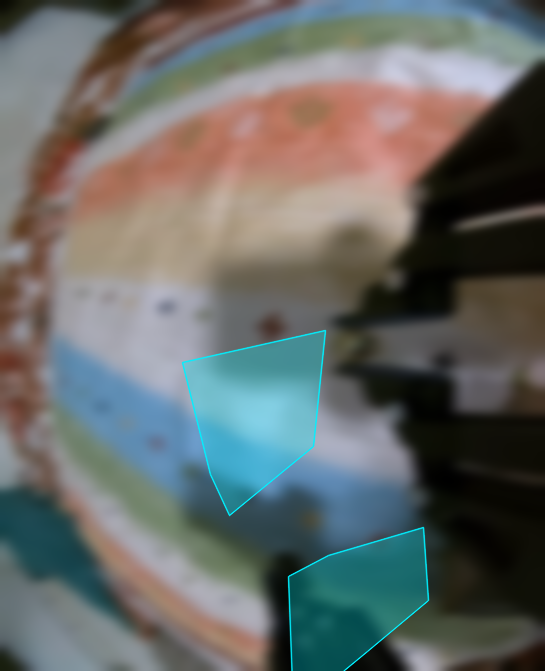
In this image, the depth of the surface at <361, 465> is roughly 16.3 centimetres.
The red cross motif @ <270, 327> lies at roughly 18.9 centimetres from the camera.
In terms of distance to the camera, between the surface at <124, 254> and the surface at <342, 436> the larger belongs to the surface at <124, 254>.
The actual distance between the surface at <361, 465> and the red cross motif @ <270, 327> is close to 11.4 centimetres.
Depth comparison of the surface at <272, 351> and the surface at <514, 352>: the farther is the surface at <272, 351>.
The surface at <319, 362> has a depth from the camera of 17.5 centimetres.
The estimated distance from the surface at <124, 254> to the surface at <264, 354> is 21.4 centimetres.
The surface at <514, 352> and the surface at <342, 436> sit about 12.6 centimetres from each other.
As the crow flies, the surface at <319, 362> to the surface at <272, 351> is 3.4 centimetres.
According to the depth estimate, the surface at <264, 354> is 19.1 centimetres from the camera.
